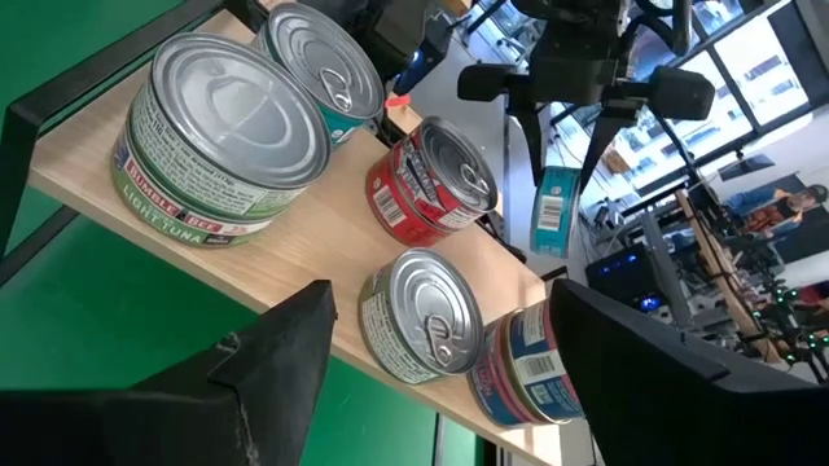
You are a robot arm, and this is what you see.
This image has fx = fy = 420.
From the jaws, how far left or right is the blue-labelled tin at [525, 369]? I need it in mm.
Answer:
It comes to 63mm right.
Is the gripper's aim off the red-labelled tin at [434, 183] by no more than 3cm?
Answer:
Yep.
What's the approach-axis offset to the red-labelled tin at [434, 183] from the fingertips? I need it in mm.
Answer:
Approx. 188mm.
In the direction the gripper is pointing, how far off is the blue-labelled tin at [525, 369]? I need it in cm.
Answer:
13.1cm ahead.
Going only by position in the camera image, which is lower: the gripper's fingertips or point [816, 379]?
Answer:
In the camera image, point [816, 379] appears lower than the gripper's fingertips.
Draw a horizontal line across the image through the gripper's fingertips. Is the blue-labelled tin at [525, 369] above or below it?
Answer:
In the image, the blue-labelled tin at [525, 369] is below the gripper's fingertips.
